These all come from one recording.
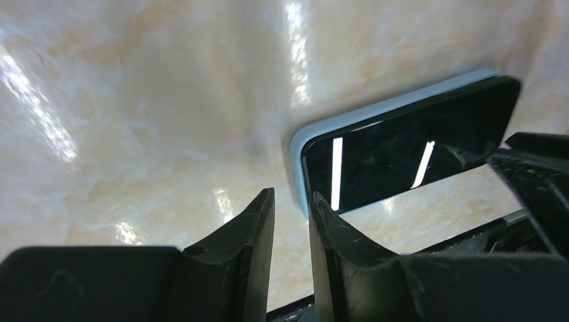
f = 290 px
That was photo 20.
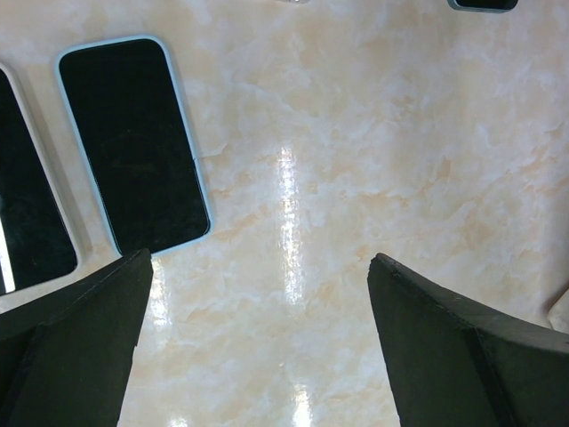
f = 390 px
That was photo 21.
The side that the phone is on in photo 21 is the left.
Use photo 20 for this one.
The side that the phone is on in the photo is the right.
